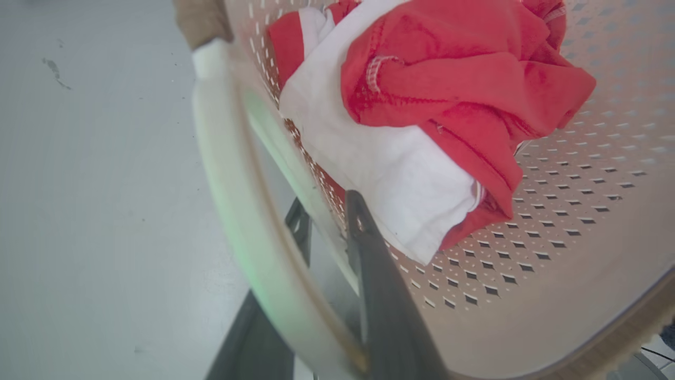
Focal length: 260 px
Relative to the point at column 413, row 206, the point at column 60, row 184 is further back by one hundred sixty-three millimetres.
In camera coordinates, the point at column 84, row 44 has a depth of three hundred twelve millimetres.
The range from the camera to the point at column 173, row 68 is three hundred thirty-two millimetres.
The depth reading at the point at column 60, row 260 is three hundred forty-two millimetres.
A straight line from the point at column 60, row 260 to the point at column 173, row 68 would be three hundred twelve millimetres long.
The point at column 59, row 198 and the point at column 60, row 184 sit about eighteen millimetres from each other.
